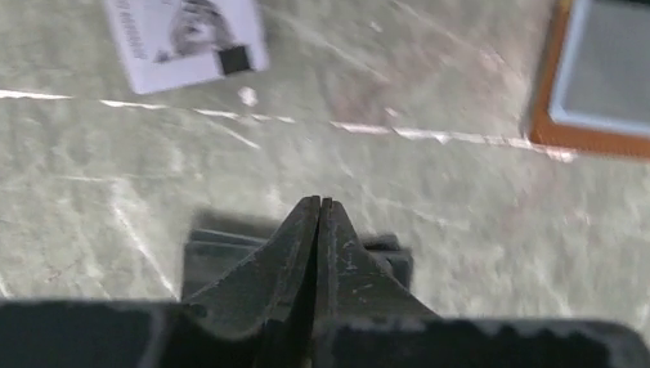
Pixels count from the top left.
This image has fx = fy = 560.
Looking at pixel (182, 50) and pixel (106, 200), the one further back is pixel (106, 200).
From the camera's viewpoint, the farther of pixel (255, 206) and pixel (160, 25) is pixel (255, 206).
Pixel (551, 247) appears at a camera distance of 0.26 metres.
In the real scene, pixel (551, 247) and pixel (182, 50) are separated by 0.19 metres, point to point.
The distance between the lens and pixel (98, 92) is 0.23 metres.
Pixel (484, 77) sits 0.23 metres from the camera.
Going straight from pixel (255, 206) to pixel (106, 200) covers 0.07 metres.
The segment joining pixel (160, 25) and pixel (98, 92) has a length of 0.05 metres.
